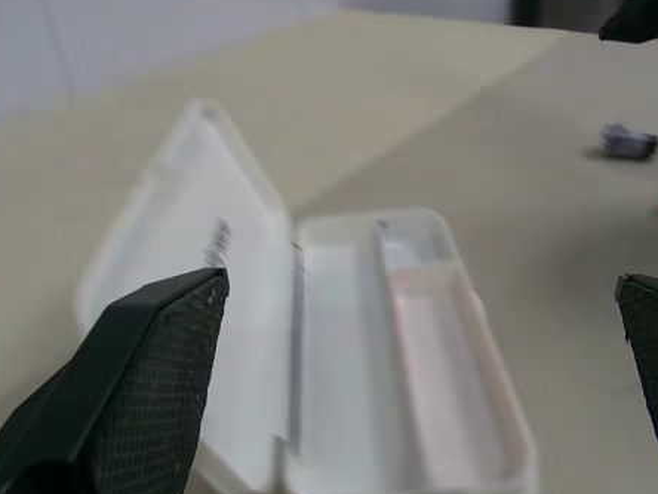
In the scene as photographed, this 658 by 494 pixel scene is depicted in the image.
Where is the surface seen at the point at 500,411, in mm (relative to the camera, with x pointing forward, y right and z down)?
(215, 64, 62)

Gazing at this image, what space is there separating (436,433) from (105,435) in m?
0.18

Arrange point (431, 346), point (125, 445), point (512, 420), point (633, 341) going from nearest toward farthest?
point (125, 445) → point (633, 341) → point (512, 420) → point (431, 346)

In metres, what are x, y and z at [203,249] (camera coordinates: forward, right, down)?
(0.230, -0.048, 0.001)

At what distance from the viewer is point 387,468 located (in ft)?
0.70

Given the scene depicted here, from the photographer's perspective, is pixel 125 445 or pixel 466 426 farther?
pixel 466 426

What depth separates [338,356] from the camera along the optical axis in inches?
10.35

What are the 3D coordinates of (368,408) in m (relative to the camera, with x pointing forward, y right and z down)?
(0.237, 0.016, 0.066)

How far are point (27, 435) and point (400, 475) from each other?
17.0 centimetres

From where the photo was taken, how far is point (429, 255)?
12.71 inches

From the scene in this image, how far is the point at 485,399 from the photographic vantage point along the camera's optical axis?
22.7 centimetres

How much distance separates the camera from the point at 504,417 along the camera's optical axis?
21.0 centimetres

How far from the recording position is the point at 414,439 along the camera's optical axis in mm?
221

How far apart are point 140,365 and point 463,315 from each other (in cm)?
22.2

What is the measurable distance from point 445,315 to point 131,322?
0.725ft

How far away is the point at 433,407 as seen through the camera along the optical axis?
232 mm

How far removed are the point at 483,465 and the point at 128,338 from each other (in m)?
0.17

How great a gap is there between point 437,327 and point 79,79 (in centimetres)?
61.9

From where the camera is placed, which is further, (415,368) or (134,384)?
(415,368)

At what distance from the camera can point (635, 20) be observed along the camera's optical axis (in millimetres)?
302

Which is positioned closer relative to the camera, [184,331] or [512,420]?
[184,331]

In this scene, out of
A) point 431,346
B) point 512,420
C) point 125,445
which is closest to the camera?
point 125,445

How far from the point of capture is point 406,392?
0.24 meters
